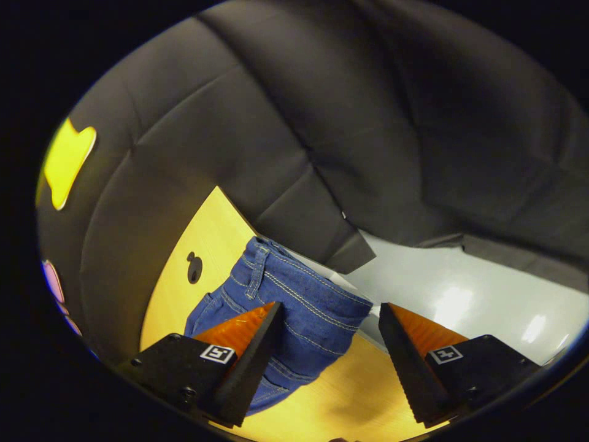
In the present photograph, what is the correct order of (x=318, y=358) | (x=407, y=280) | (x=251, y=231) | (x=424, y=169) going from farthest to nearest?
(x=407, y=280) → (x=424, y=169) → (x=251, y=231) → (x=318, y=358)

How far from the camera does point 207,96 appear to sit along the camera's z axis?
0.281 m

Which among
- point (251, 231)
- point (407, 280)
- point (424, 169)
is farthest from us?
point (407, 280)

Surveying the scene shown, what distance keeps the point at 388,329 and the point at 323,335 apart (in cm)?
4.4

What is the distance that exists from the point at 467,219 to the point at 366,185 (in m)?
0.293

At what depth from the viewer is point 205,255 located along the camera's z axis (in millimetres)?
295

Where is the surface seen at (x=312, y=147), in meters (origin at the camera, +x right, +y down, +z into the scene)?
(0.039, -0.203, 0.447)

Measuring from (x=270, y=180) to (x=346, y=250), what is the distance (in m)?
0.565

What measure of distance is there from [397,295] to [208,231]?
793 mm

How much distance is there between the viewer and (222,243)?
279 mm

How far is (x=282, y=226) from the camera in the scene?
1.961ft

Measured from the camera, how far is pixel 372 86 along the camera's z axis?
0.244m

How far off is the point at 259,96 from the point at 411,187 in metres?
0.432

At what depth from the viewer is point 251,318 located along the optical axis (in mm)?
112

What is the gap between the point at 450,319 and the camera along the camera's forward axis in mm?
521

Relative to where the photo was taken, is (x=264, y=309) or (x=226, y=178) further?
(x=226, y=178)

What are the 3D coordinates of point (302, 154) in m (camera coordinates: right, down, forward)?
(0.015, -0.194, 0.478)

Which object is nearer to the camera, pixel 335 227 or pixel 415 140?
pixel 415 140

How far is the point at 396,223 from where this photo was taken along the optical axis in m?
0.559

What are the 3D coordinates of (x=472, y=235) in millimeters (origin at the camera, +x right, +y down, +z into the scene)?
(501, 44, 386)

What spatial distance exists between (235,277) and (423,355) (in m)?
0.171

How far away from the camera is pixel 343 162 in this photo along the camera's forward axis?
0.446 meters
